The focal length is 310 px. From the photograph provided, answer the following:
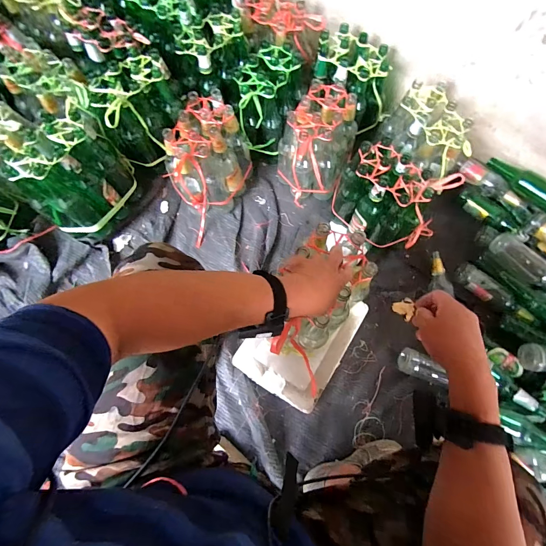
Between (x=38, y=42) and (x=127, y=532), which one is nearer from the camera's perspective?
(x=127, y=532)

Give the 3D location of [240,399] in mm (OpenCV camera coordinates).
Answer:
(-84, 337, 825)

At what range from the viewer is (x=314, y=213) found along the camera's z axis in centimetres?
106.2

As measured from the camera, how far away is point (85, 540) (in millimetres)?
200

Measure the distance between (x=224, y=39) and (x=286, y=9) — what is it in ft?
0.780

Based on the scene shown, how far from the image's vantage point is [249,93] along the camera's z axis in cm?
87.7

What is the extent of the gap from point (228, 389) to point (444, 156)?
0.898 metres

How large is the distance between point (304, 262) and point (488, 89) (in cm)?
82.0

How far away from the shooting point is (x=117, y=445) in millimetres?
384

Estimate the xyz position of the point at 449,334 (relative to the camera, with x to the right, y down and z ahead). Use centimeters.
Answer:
(22.7, 7.9, 39.0)

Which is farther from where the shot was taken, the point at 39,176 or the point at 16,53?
the point at 16,53

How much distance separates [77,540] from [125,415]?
20.3cm

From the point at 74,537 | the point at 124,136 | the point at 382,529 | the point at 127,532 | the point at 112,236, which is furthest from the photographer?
the point at 112,236

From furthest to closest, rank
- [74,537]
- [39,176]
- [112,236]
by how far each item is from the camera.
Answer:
[112,236], [39,176], [74,537]

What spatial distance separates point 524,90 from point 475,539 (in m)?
0.998

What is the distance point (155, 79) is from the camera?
0.849 meters

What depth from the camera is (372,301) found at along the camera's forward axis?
3.182ft

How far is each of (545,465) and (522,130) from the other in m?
0.881

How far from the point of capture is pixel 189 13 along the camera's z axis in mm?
967

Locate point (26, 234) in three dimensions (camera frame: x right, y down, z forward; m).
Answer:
(-0.727, -0.113, 0.945)

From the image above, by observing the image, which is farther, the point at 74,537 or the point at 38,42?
the point at 38,42

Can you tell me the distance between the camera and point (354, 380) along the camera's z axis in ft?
2.877

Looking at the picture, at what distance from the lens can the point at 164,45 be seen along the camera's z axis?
1.031 metres
